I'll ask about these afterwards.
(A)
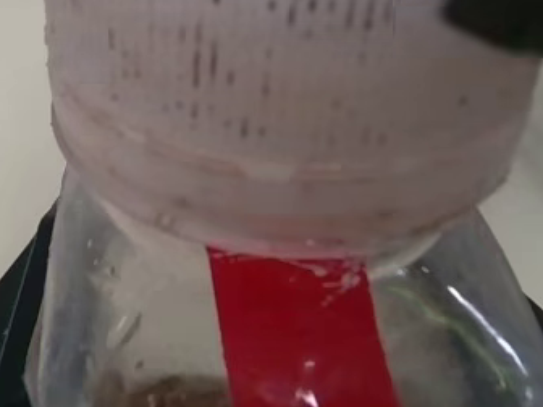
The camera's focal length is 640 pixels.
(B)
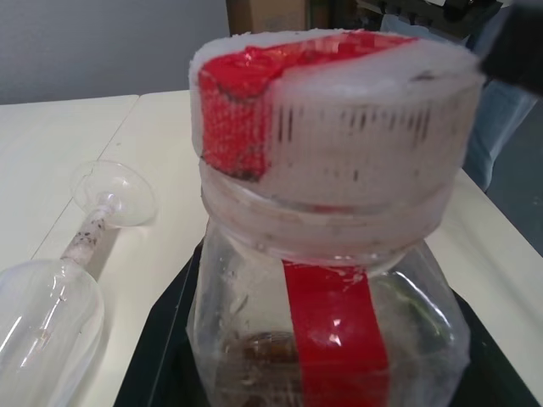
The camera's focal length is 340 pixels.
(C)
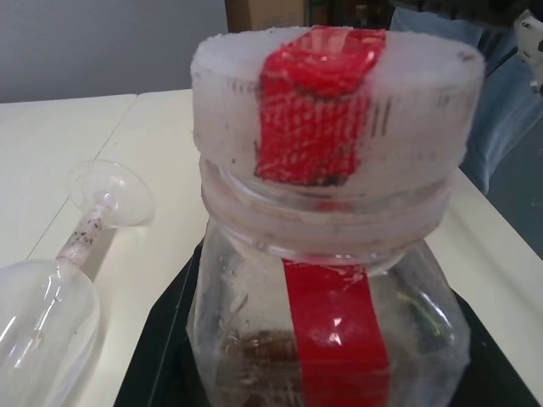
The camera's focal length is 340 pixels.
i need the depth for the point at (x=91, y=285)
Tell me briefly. Estimated at 247 millimeters.
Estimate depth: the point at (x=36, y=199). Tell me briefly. Its depth is about 371 millimeters.
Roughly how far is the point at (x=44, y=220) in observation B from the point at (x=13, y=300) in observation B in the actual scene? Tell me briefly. Approximately 119 millimeters.
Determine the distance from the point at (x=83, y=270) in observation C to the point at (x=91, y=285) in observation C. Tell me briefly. I get 35 millimeters.
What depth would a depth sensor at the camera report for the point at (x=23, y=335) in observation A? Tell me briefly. Roughly 66 millimeters.
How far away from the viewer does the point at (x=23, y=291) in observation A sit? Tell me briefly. It's 68 millimeters away.
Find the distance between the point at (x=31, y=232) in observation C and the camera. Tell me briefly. About 326 millimeters from the camera.
